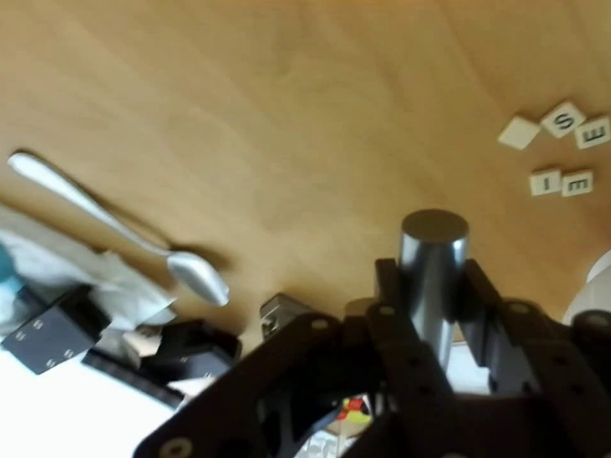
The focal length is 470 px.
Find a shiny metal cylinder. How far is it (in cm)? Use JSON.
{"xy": [434, 228], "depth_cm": 14.6}
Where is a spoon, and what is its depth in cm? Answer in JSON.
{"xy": [191, 269], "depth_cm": 40.6}
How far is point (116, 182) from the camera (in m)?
0.35
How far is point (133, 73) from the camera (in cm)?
28.1
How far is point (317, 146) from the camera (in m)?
0.31
